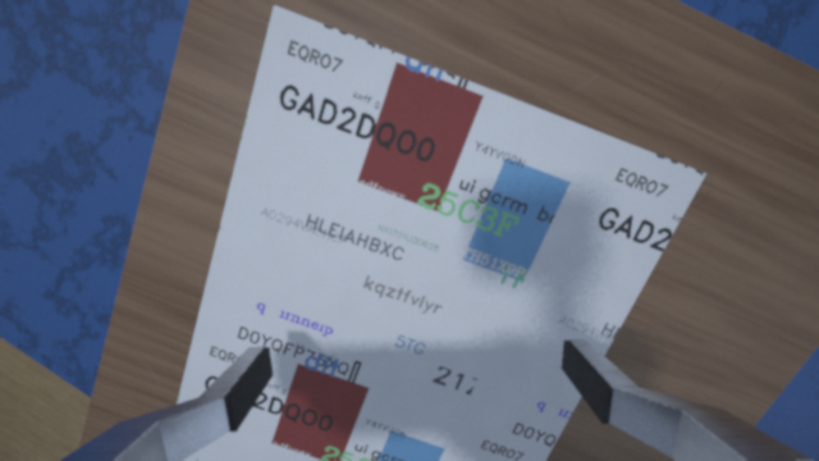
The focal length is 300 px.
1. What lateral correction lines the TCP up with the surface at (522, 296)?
0.044 meters to the right
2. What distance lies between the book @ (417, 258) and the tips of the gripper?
approx. 0.037 meters
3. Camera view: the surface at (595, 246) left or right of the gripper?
right
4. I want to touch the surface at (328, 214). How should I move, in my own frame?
0.035 meters to the left, 0.049 meters up, 0.020 meters forward
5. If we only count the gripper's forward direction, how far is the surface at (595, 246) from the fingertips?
approx. 0.017 meters
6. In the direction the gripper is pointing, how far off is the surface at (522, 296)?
approx. 0.018 meters
